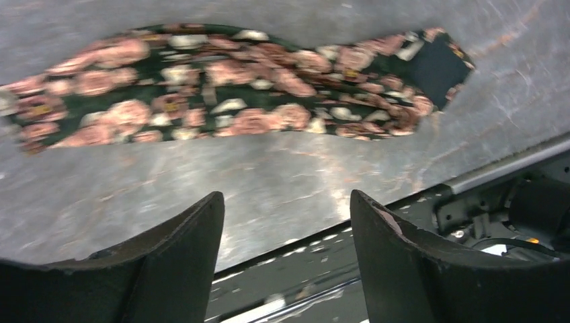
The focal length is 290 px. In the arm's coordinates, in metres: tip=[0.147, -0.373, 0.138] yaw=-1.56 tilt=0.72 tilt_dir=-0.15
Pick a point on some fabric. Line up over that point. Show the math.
Fabric: at (181, 81)
Going straight down, the gripper lands at: (269, 159)
Offset right in the picture ≈ -0.072 m
Offset up in the picture ≈ 0.071 m
Picture right, in the arm's axes = (cos(yaw), sin(yaw)) = (cos(-1.56), sin(-1.56)) = (0.011, -1.000)
Picture up, in the arm's axes = (-sin(yaw), cos(yaw)) = (1.000, 0.011)
Move = offset right × picture right + offset up × picture up = -0.072 × (0.011, -1.000) + 0.071 × (1.000, 0.011) = (0.070, 0.073) m
Goal = tip + move = (0.147, -0.373) + (0.070, 0.073) = (0.217, -0.300) m
Length of the move = √(0.070² + 0.073²) = 0.101 m
Lined up before the move (within 0.02 m)? 0.101 ≥ 0.02, so no
